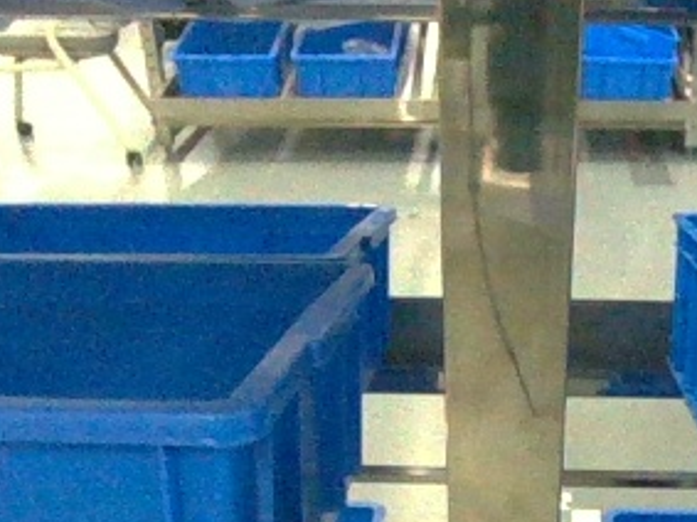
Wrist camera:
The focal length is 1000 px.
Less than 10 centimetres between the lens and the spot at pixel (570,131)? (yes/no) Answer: no
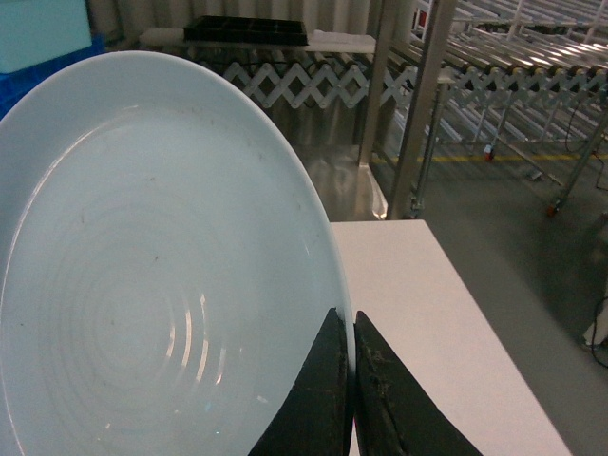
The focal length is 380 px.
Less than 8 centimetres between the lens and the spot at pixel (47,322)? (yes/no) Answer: no
